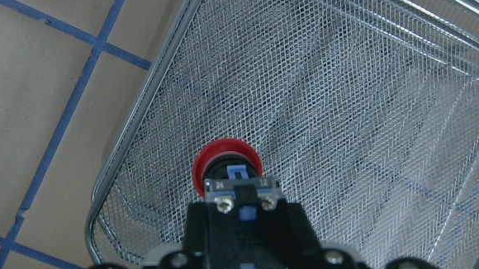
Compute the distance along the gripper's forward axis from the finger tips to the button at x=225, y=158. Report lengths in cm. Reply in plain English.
Along the tool axis, the button at x=225, y=158 sits beyond the tool tip by 4.4 cm.
